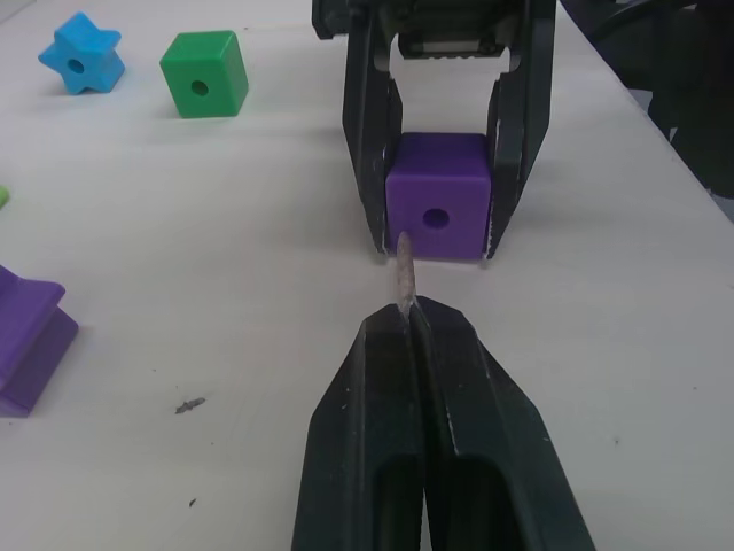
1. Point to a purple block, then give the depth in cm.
(436, 211), 13.5 centimetres
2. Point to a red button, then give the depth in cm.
red button not found
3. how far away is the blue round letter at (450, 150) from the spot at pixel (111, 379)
can't see any blue round letter
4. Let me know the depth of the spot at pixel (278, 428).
11.0 centimetres
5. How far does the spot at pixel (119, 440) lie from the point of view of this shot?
11.0 centimetres
